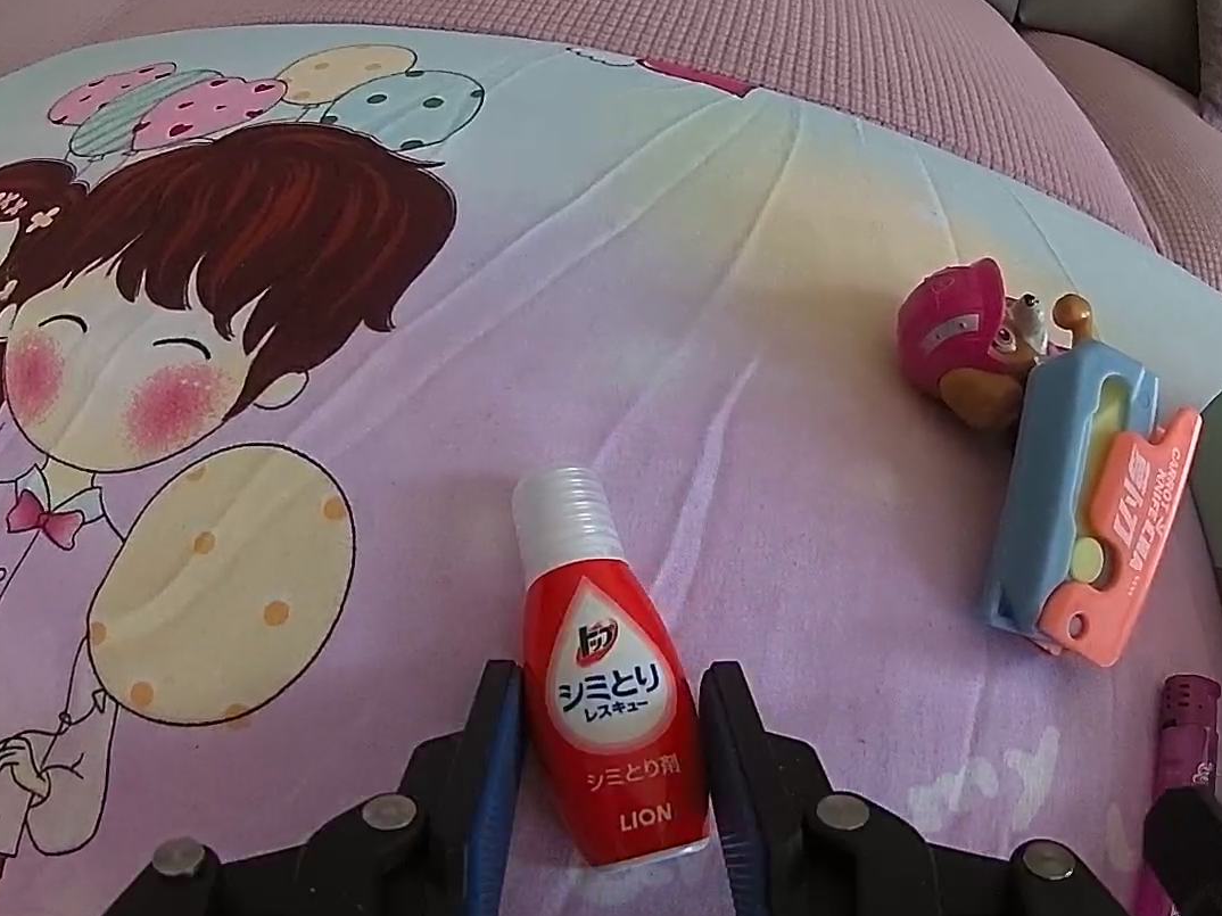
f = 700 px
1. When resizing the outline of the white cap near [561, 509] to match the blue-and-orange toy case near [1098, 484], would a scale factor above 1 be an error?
no
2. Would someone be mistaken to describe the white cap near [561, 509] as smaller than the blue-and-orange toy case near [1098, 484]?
no
